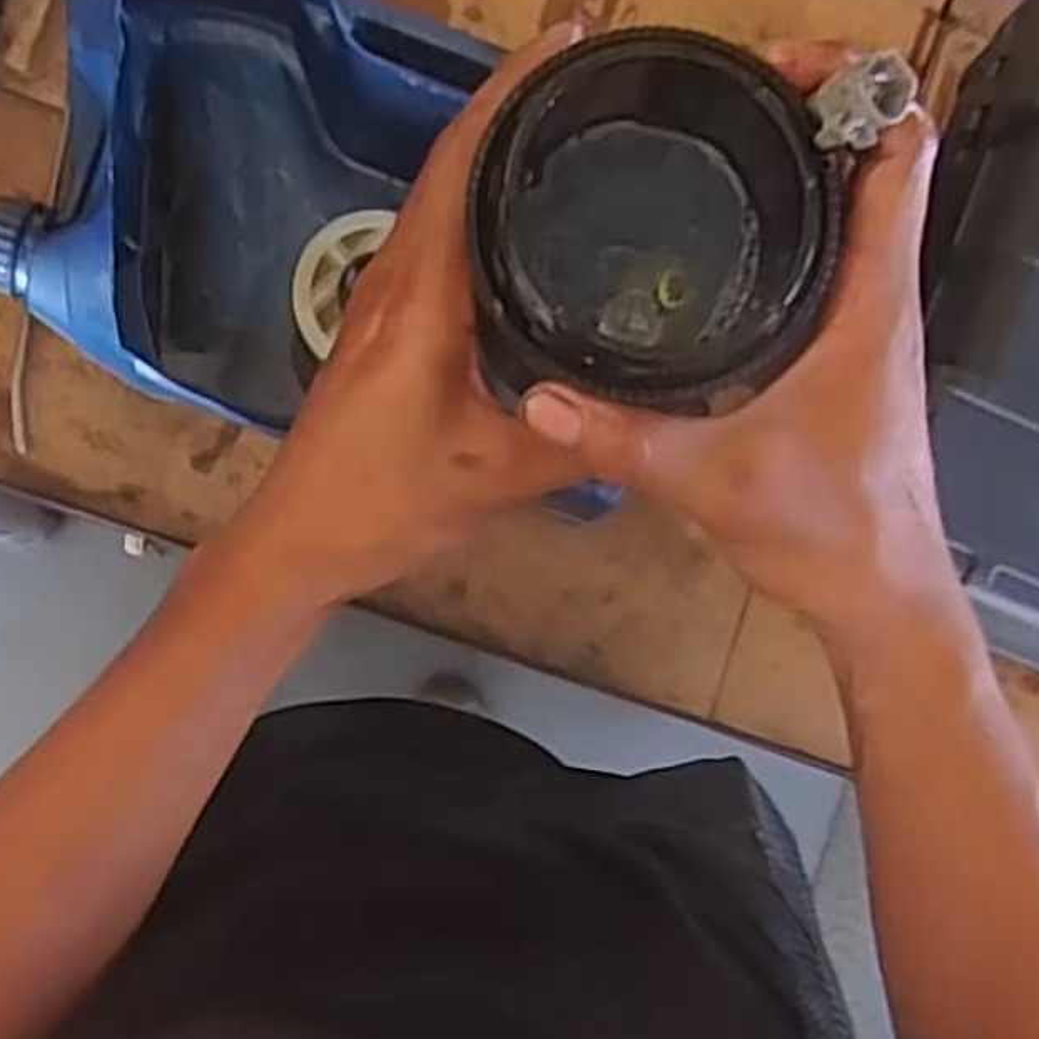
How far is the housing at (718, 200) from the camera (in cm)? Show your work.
Opposite edges: (498, 111), (909, 111)
True size ≈ 12.0 cm
Apparent size = 909 − 498 = 411 px
Focal length ≈ 1180 px
Depth = focal length × true size ÷ apparent size = 1180 × 12.0 ÷ 411 = 34.5 cm
